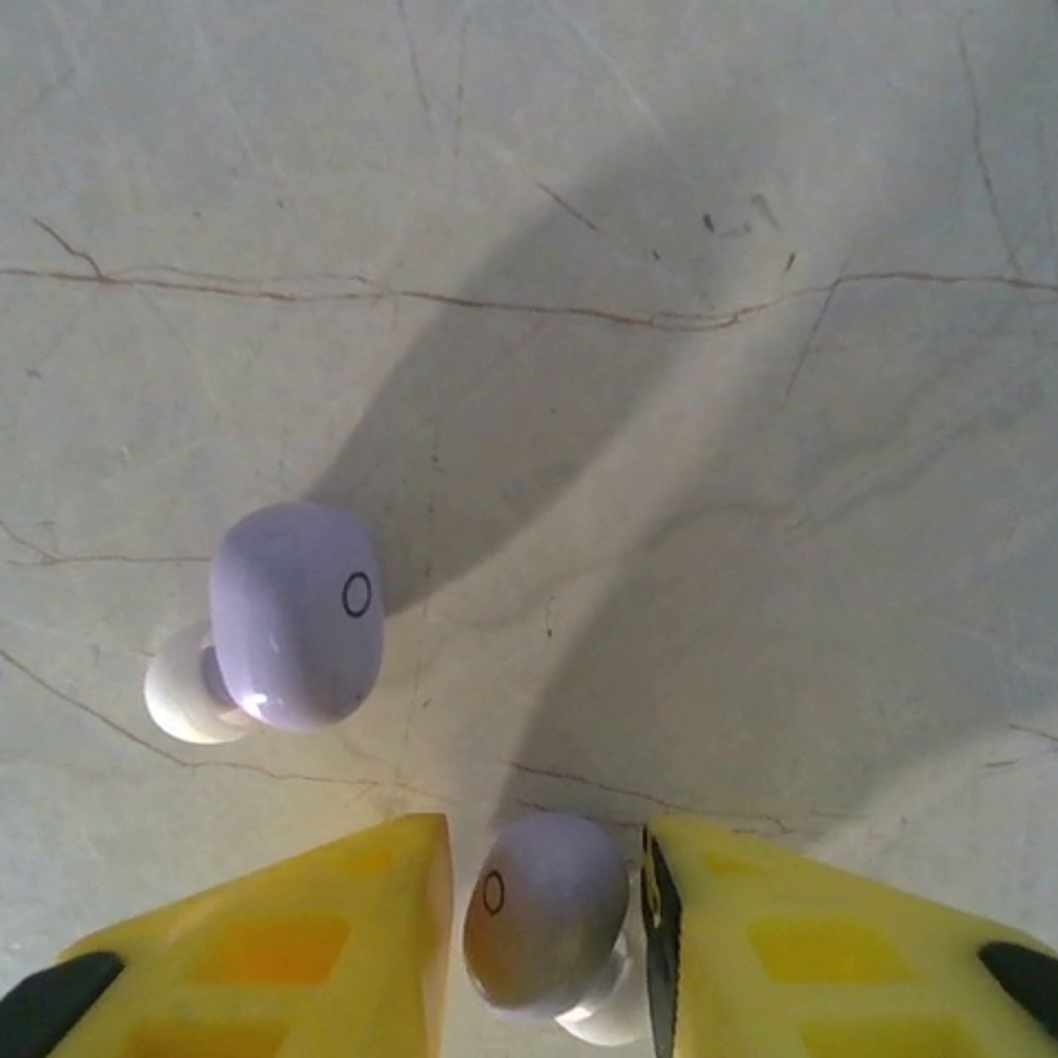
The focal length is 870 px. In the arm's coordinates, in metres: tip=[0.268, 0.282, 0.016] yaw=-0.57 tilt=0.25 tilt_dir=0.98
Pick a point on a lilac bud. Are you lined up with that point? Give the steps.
Lilac bud: pixel (544, 906)
Going straight down, the gripper lands at: (546, 860)
Gap right in the picture: about -0.001 m
Gap up in the picture: about 0.001 m
Picture right, in the arm's axes = (cos(yaw), sin(yaw)) = (cos(-0.57), sin(-0.57)) = (0.842, -0.540)
Picture up, in the arm's axes = (-sin(yaw), cos(yaw)) = (0.540, 0.842)
Move = gap right * picture right + gap up * picture up = -0.001 * (0.842, -0.540) + 0.001 * (0.540, 0.842) = (0.000, 0.001) m
Target = tip + move = (0.268, 0.282) + (0.000, 0.001) = (0.268, 0.283) m
Length of the move = sqrt(0.000^2 + 0.001^2) = 0.001 m
Lined up (within 0.02 m)? 0.001 < 0.02, so yes
